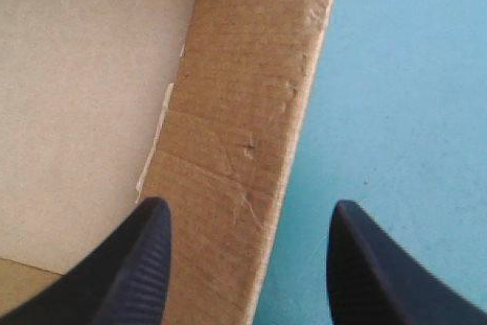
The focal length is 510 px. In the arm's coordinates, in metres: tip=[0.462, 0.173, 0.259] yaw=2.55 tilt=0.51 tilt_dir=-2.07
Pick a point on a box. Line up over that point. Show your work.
Box: at (64, 103)
Where the gripper would land: (253, 219)
Gap right in the image ≈ -0.111 m
Gap up in the image ≈ 0.052 m
Image right, in the arm's axes = (cos(yaw), sin(yaw)) = (cos(2.55), sin(2.55)) = (-0.830, 0.558)
Image up, in the arm's axes = (-sin(yaw), cos(yaw)) = (-0.558, -0.830)
Move = gap right × image right + gap up × image up = -0.111 × (-0.830, 0.558) + 0.052 × (-0.558, -0.830) = (0.063, -0.105) m
New position = tip + move = (0.462, 0.173) + (0.063, -0.105) = (0.525, 0.068) m
Distance to move = √(0.063² + (-0.105)²) = 0.122 m
Lined up before moving (within 0.02 m)? 0.122 ≥ 0.02, so no
